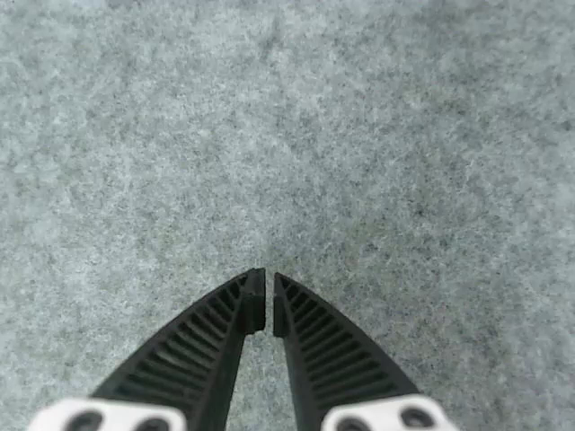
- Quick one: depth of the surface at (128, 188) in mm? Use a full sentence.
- The depth at the surface at (128, 188) is 147mm.
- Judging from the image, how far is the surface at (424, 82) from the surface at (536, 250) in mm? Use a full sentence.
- The real-world distance between the surface at (424, 82) and the surface at (536, 250) is approximately 68mm.
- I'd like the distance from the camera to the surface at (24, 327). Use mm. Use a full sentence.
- In this image, the depth of the surface at (24, 327) is roughly 144mm.
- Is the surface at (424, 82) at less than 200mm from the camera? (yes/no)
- Yes
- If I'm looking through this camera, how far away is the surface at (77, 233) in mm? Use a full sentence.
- The depth of the surface at (77, 233) is 147mm.
